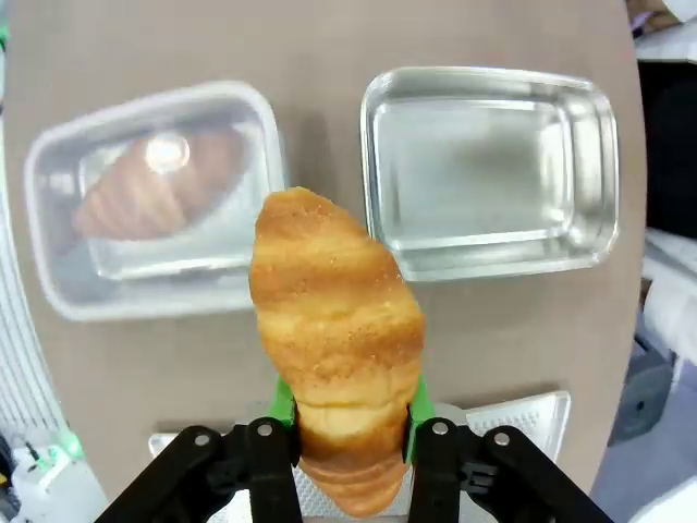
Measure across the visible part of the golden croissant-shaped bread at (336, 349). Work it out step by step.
True size ≈ 4.6 cm
Edges: (278, 368), (424, 322)
Size in the image = √((424 - 278)² + (368 - 322)²) = 153 px
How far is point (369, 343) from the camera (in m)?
0.107
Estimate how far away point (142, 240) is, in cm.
26.3
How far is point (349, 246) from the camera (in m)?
0.112
